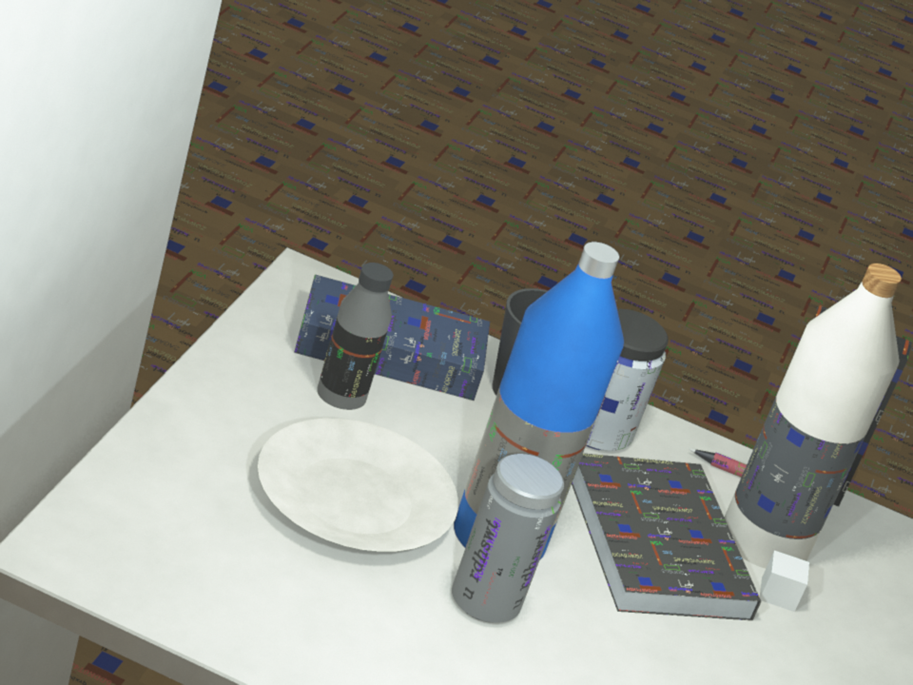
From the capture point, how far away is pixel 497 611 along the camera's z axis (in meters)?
1.802

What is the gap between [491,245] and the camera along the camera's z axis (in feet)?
13.903

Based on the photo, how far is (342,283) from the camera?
2.122 meters

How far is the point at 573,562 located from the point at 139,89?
0.606 metres

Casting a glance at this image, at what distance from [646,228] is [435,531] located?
8.725 feet

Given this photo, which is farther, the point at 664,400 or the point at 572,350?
the point at 664,400

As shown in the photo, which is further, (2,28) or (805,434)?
(805,434)

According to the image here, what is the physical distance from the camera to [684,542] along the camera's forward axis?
194.2 cm

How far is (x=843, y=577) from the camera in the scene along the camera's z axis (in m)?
2.006

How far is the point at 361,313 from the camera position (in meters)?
1.958

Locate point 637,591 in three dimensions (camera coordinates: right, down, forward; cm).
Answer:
(16.0, 21.9, 186.5)

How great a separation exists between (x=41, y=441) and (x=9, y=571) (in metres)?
0.464

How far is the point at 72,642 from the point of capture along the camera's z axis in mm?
2587

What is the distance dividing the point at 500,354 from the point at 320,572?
361 mm

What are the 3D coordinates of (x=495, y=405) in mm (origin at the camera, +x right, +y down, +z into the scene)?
(34, 55, 1832)

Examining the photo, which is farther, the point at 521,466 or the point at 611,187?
the point at 611,187

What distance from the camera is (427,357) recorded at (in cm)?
205.9
